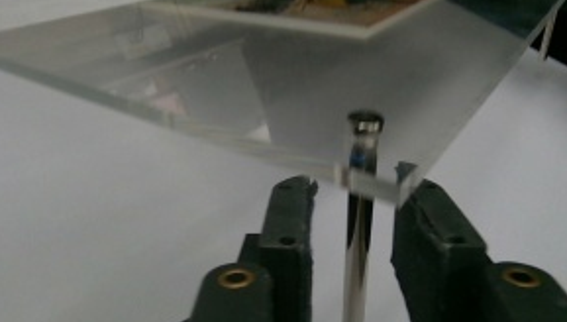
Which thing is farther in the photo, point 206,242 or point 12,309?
point 206,242

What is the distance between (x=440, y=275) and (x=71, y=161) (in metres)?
0.153

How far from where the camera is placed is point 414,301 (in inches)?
3.23

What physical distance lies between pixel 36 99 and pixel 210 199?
3.80 inches

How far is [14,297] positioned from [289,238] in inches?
3.94

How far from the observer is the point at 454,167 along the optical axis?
21.9cm

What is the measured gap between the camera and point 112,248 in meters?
0.147

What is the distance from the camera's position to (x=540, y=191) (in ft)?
0.706

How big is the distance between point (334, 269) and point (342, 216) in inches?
1.17

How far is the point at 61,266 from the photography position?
0.139 metres

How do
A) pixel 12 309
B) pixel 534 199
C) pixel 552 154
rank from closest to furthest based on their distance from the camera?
pixel 12 309, pixel 534 199, pixel 552 154

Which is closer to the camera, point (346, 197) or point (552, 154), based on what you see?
point (346, 197)

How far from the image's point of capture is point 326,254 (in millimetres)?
160

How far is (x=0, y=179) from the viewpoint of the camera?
0.530ft

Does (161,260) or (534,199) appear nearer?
(161,260)

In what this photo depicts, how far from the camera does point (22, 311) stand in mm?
126

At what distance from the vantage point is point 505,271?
6.7 centimetres

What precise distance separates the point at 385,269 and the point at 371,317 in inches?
0.89

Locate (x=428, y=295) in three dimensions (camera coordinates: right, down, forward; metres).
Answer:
(0.027, 0.025, 0.075)

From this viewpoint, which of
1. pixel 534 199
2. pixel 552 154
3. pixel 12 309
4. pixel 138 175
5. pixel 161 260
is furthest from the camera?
pixel 552 154

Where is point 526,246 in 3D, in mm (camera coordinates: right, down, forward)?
(109, 38, 181)

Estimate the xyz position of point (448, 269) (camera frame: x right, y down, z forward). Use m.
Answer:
(0.028, 0.019, 0.070)
